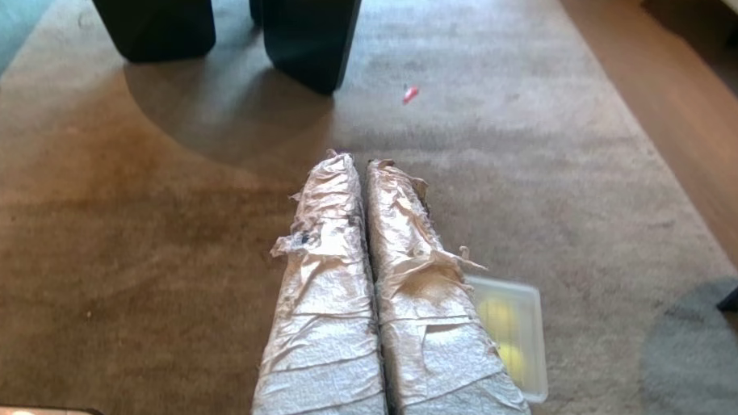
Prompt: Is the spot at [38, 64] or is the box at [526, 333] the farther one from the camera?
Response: spot at [38, 64]

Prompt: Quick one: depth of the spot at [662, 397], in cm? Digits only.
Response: 83.2

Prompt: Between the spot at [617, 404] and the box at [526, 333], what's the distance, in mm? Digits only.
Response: 174

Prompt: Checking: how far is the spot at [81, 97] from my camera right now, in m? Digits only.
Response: 1.168

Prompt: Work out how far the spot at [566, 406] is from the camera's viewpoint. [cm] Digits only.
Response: 80.3

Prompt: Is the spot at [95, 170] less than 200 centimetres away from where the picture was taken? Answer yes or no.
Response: yes

